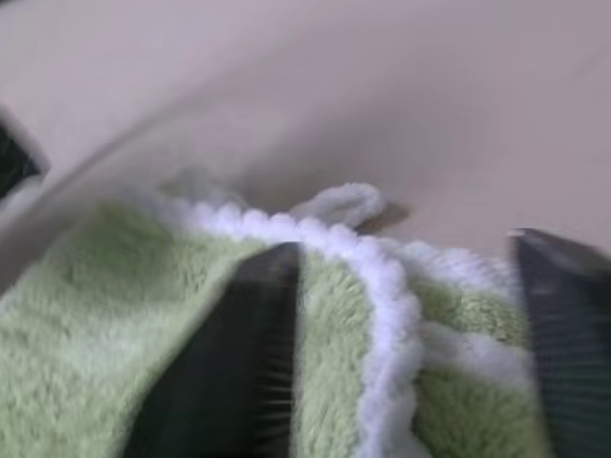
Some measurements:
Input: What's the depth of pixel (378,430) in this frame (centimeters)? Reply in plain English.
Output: Along the camera's viewing axis, pixel (378,430) is 10.5 centimetres out.
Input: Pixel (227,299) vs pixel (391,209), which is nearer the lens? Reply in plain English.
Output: Comparing how far pixel (227,299) and pixel (391,209) are from the camera, the nearer is pixel (227,299).
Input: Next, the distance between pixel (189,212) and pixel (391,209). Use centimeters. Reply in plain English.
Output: A straight line from pixel (189,212) to pixel (391,209) would be 5.9 centimetres long.
